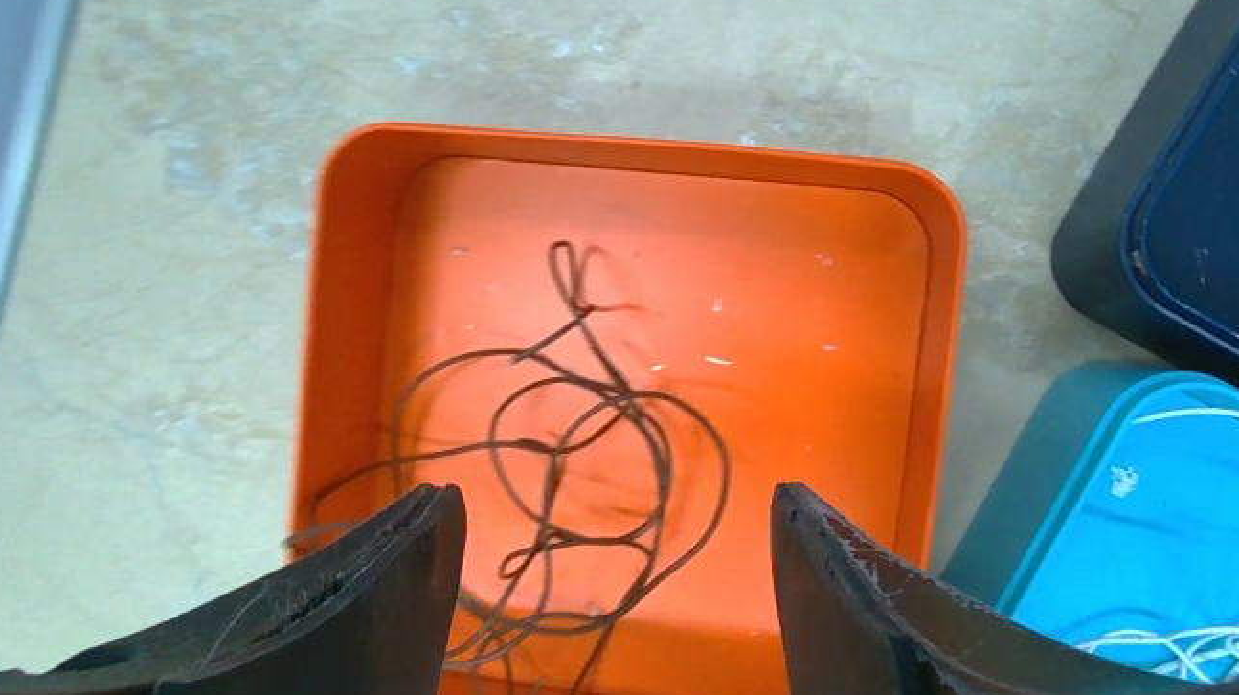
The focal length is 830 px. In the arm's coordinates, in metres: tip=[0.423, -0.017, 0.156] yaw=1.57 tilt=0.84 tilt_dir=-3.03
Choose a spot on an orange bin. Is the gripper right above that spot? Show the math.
Orange bin: pixel (778, 257)
Spot straight below the gripper: (680, 434)
Error right in the image ≈ 0.033 m
Error up in the image ≈ 0.060 m
Image right, in the arm's axes = (cos(yaw), sin(yaw)) = (cos(1.57), sin(1.57)) = (0.001, 1.000)
Image up, in the arm's axes = (-sin(yaw), cos(yaw)) = (-1.000, 0.001)
Move = error right × image right + error up × image up = 0.033 × (0.001, 1.000) + 0.060 × (-1.000, 0.001) = (-0.060, 0.033) m
New position = tip + move = (0.423, -0.017) + (-0.060, 0.033) = (0.363, 0.016) m
Distance to move = √((-0.060)² + 0.033²) = 0.068 m
Lined up (within 0.02 m)? 0.068 ≥ 0.02, so no
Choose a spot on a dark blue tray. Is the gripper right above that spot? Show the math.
Dark blue tray: pixel (1228, 234)
Spot straight below the gripper: (680, 434)
Error right in the image ≈ 0.174 m
Error up in the image ≈ 0.065 m
Image right, in the arm's axes = (cos(yaw), sin(yaw)) = (cos(1.57), sin(1.57)) = (0.001, 1.000)
Image up, in the arm's axes = (-sin(yaw), cos(yaw)) = (-1.000, 0.001)
Move = error right × image right + error up × image up = 0.174 × (0.001, 1.000) + 0.065 × (-1.000, 0.001) = (-0.065, 0.174) m
New position = tip + move = (0.423, -0.017) + (-0.065, 0.174) = (0.358, 0.157) m
Distance to move = √((-0.065)² + 0.174²) = 0.186 m
Lined up (within 0.02 m)? 0.186 ≥ 0.02, so no
